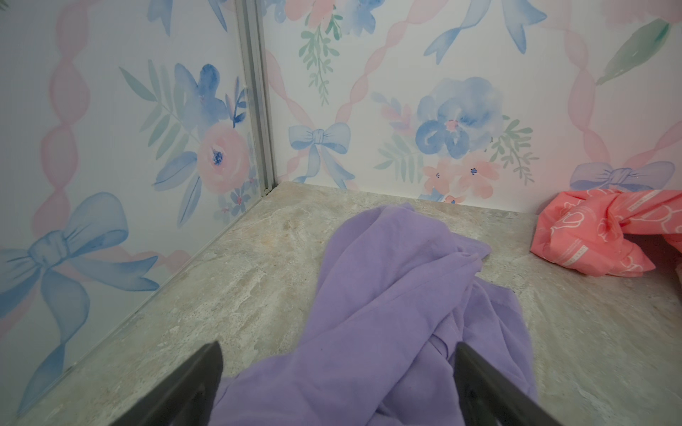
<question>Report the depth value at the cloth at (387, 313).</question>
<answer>21.1 centimeters.</answer>
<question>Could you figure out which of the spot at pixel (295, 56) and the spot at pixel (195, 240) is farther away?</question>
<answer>The spot at pixel (295, 56) is the more distant one.</answer>
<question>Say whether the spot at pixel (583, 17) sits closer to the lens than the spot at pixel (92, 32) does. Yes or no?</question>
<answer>no</answer>
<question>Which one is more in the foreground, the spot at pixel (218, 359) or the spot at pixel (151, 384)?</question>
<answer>the spot at pixel (218, 359)</answer>
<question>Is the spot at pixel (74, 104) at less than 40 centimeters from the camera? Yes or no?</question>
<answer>yes</answer>
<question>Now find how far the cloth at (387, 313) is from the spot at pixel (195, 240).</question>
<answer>Around 34.6 centimeters, point to point.</answer>
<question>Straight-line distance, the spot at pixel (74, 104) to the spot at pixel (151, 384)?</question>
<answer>About 25.1 centimeters apart.</answer>
